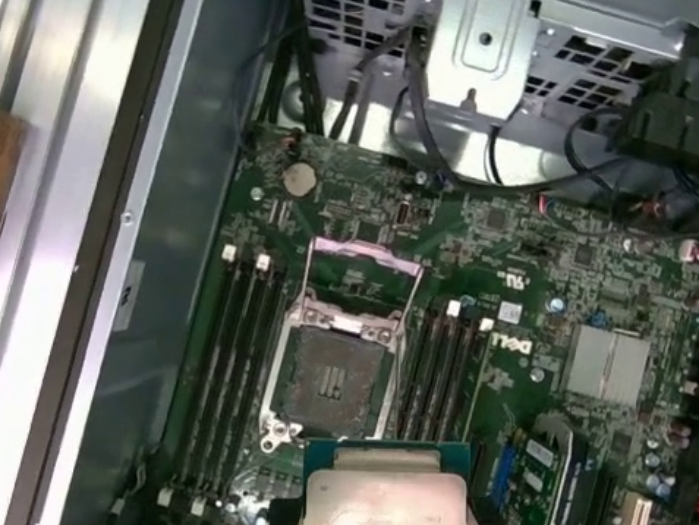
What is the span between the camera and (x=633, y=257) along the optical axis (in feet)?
1.18

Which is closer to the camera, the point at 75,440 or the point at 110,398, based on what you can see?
the point at 75,440

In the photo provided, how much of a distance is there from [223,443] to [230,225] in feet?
0.43

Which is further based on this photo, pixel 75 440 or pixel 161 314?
pixel 161 314

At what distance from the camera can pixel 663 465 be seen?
1.144 ft

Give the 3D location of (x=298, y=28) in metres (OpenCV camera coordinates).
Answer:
(-0.031, -0.141, 0.357)

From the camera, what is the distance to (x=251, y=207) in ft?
1.18

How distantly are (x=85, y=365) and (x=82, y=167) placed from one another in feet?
0.72

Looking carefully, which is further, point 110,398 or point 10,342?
point 10,342

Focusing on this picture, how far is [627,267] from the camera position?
1.174 ft

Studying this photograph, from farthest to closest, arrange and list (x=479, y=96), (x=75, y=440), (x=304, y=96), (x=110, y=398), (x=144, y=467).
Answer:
(x=304, y=96), (x=144, y=467), (x=479, y=96), (x=110, y=398), (x=75, y=440)

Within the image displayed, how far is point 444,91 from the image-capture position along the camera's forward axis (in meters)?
0.28

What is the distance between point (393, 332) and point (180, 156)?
0.539 ft

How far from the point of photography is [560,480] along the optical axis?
281 millimetres

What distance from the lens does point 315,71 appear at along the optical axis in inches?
14.67

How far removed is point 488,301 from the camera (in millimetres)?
356

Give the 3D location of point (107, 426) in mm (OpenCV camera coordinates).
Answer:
(-109, 74, 259)

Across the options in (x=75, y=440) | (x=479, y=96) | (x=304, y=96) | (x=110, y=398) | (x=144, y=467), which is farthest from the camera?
(x=304, y=96)

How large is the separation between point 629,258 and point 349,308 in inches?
6.93

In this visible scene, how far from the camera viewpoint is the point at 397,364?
1.143ft

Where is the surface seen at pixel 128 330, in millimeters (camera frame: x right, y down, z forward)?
(-97, 30, 253)

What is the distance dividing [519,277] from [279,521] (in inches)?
10.22

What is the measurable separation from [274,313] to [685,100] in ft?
0.81
